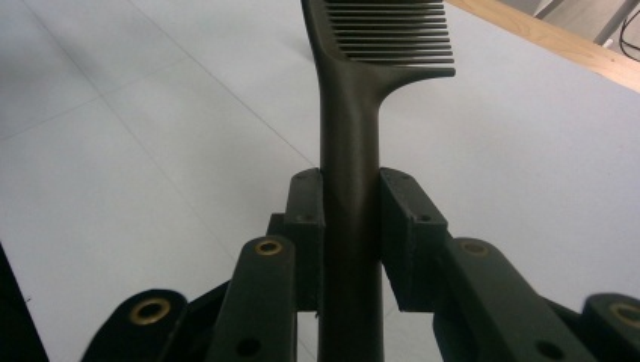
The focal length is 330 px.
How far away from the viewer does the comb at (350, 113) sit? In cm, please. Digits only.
8.7
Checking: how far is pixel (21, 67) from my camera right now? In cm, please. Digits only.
31.9
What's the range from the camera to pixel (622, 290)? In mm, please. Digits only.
213
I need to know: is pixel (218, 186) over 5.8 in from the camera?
Yes
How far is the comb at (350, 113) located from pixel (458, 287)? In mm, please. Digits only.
49
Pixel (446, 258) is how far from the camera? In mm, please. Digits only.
69
